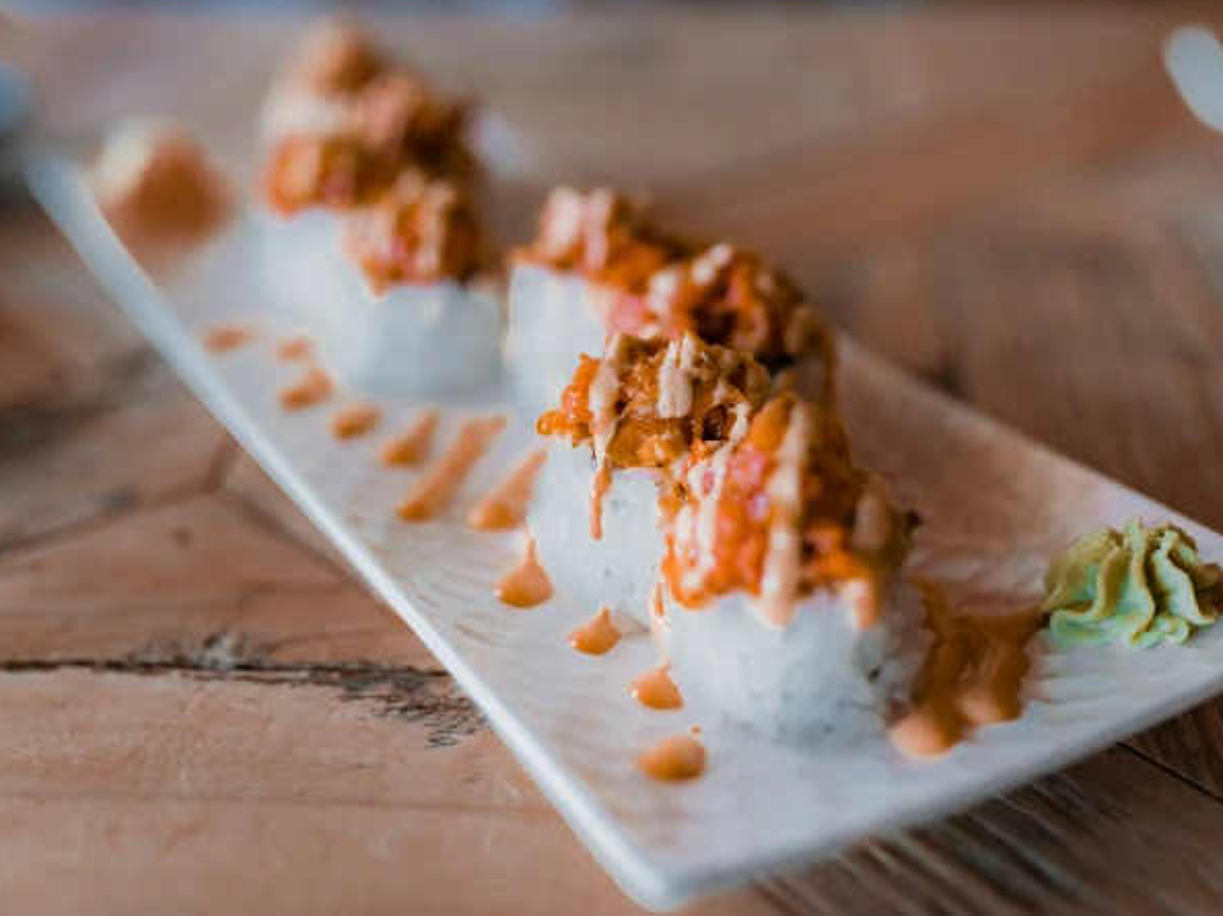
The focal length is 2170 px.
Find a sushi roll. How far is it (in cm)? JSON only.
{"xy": [791, 583], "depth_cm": 32.1}
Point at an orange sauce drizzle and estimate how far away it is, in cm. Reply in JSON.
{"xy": [964, 676], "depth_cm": 33.3}
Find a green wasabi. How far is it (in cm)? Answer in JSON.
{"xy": [1131, 587], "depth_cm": 33.8}
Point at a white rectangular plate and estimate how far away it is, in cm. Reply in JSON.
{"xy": [589, 696], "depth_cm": 33.7}
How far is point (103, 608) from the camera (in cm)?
38.0
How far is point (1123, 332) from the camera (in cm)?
47.7
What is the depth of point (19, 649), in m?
0.368
